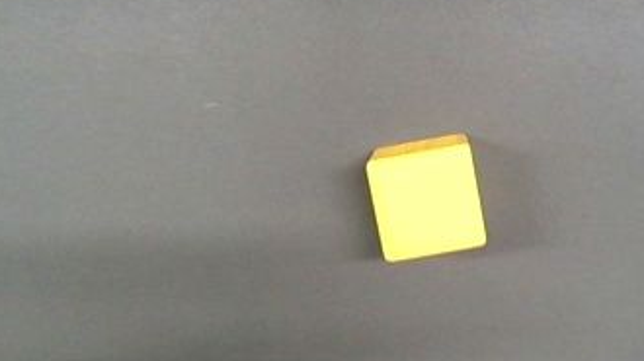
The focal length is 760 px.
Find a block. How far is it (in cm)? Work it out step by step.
Location: (422, 180)
Opposite edges: (375, 207), (477, 188)
Apparent size = sqrt((477 - 375)^2 + (207 - 188)^2) = 104 px
Real size: about 4.8 cm
Depth = focal length * real size / apparent size = 760 * 4.8 / 104 = 35.1 cm
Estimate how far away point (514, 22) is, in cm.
38.8
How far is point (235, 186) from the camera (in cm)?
40.3
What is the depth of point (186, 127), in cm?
39.9
